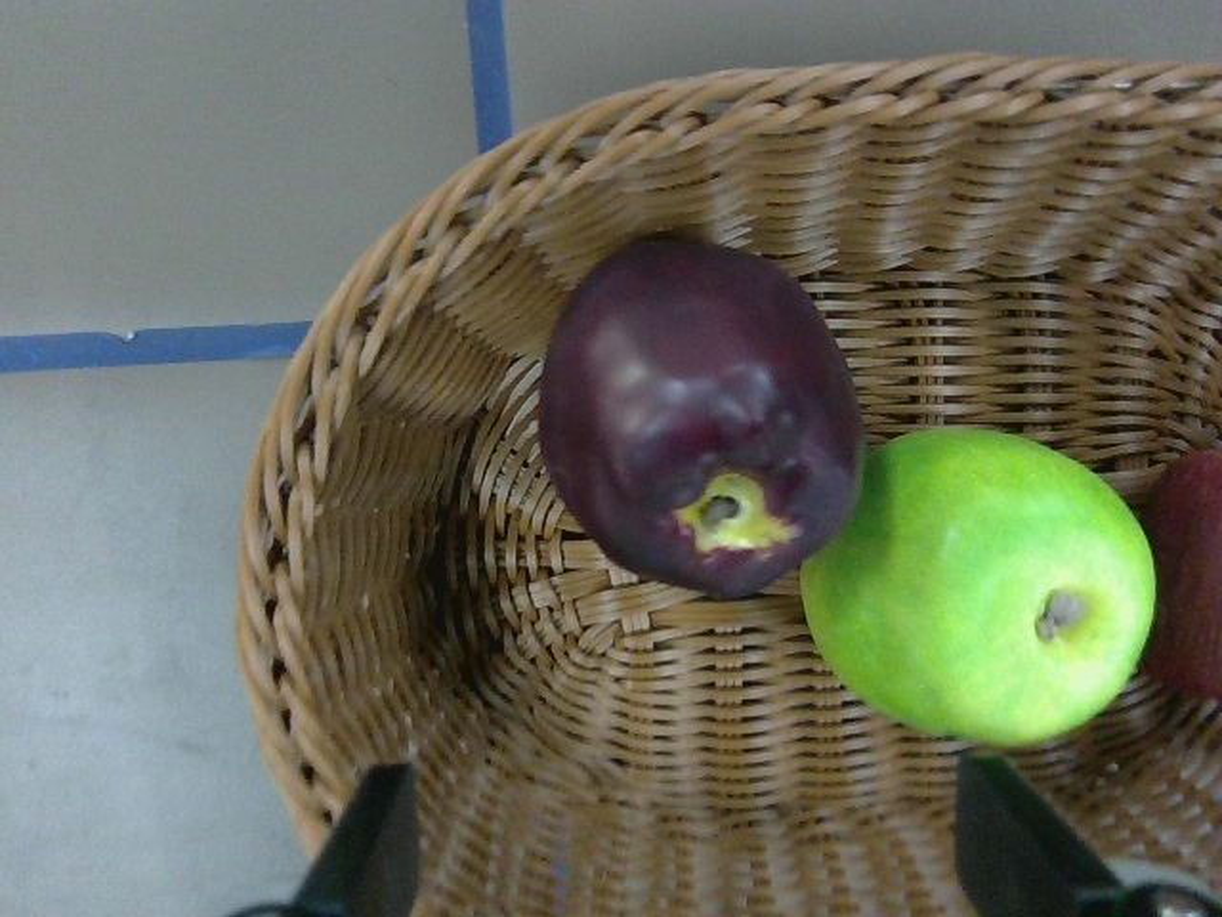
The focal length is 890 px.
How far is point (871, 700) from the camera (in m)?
0.22
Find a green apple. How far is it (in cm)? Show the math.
Position in the image: (978, 602)
Opposite edges: (913, 727), (1052, 449)
Apparent size = √((1052 - 913)² + (727 - 449)²) = 311 px
True size ≈ 7.6 cm
Depth = focal length × true size / apparent size = 890 × 7.6 / 311 = 21.7 cm
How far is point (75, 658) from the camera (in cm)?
26.3
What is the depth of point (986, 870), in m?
0.13
